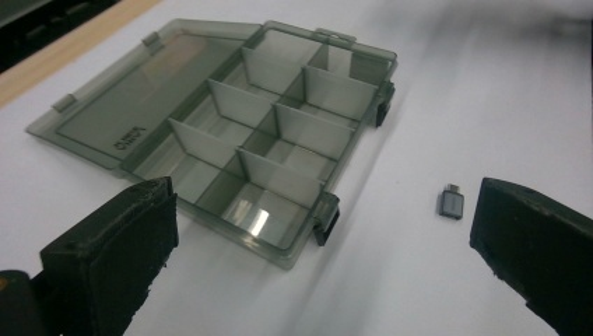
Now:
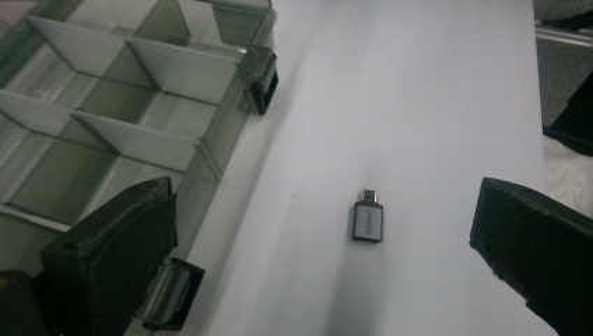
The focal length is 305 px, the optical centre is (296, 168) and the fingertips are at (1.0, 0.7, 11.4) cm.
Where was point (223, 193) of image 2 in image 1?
[349, 172]
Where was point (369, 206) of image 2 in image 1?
[453, 193]
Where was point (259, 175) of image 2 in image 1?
[373, 166]
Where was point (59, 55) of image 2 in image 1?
[245, 70]
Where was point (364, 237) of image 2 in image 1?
[449, 214]
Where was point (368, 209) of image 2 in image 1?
[453, 196]
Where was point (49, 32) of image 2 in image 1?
[249, 57]
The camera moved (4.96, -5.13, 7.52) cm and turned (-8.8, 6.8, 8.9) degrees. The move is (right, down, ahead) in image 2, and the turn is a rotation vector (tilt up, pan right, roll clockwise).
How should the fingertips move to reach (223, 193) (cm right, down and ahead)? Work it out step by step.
In image 1: (349, 172)
Lens distortion: small
Without the rotation = (349, 172) rotated by (8.8, -6.8, -8.9) degrees = (309, 120)
Parallax in x = 309 - 223 = 86 px
Pixels from centre = 309 - 296 = 13 px
Depth = (focal length * move right - pixels from centre * move ahead) / parallax = (305 * 4.96 - 13 * 7.52) / 86 = (1512.8 - 97.76) / 86 = 1415.04 / 86 = 16.5 cm
Right of the camera = (x - centre x) * depth / focal length = (223 - 296) * 16.5 / 305 = -3.9 cm
Down from the camera = (y - centre y) * depth / focal length = (193 - 168) * 16.5 / 305 = 1.4 cm
Offset = (right, down, depth) - fingertips = (-3.9, 1.4, 16.5) - (1.0, 0.7, 11.4) = (-4.9, 0.7, 5.1) cm
If I closed now, would that point be between the fingertips? no
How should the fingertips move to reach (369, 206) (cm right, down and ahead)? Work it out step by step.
In image 1: (453, 193)
Lens distortion: small
Without the rotation = (453, 193) rotated by (8.8, -6.8, -8.9) degrees = (409, 125)
Parallax in y = 125 - 206 = -81 px
Pixels from centre = 125 - 168 = -43 px
Depth = (focal length * move down - pixels from centre * move ahead) / parallax = (305 * (-5.13) - (-43) * 7.52) / (-81) = (-1564.65 - (-323.36)) / (-81) = -1241.29 / (-81) = 15.3 cm
Right of the camera = (x - centre x) * depth / focal length = (369 - 296) * 15.3 / 305 = 3.7 cm
Down from the camera = (y - centre y) * depth / focal length = (206 - 168) * 15.3 / 305 = 1.9 cm
Offset = (right, down, depth) - fingertips = (3.7, 1.9, 15.3) - (1.0, 0.7, 11.4) = (2.7, 1.2, 3.9) cm
If I closed now, would that point be between the fingertips? no
